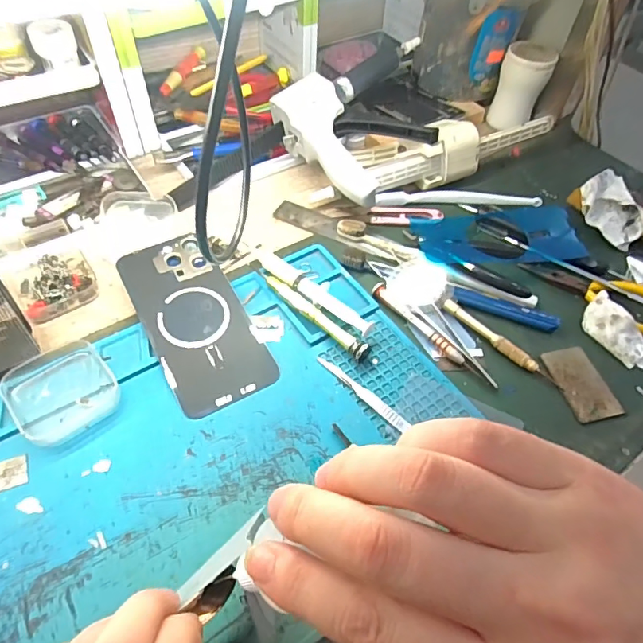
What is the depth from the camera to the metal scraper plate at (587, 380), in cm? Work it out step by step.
Edge pixels: (559, 349), (603, 420)
Physical span across the view ≈ 6.3 cm
Span in the image = √((603 − 559)² + (420 − 349)²) = 84 px
Focal length ≈ 480 px
Distance = focal length × physical span / span in the image = 480 × 6.3 / 84 = 36.0 cm
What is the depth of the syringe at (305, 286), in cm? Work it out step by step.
Edge pixels: (254, 249), (369, 330)
Physical span across the view ≈ 11.6 cm
Span in the image = √((369 − 254)² + (330 − 249)²) = 141 px
Distance = focal length × physical span / span in the image = 480 × 11.6 / 141 = 39.5 cm
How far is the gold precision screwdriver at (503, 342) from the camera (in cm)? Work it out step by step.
Edge pixels: (443, 303), (557, 385)
Physical span across the view ≈ 11.0 cm
Span in the image = √((557 − 443)² + (385 − 303)²) = 140 px
Distance = focal length × physical span / span in the image = 480 × 11.0 / 140 = 37.7 cm
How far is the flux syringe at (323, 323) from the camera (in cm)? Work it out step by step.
Edge pixels: (266, 275), (367, 356)
Physical span across the view ≈ 10.2 cm
Span in the image = √((367 − 266)² + (356 − 275)²) = 129 px
Distance = focal length × physical span / span in the image = 480 × 10.2 / 129 = 38.0 cm
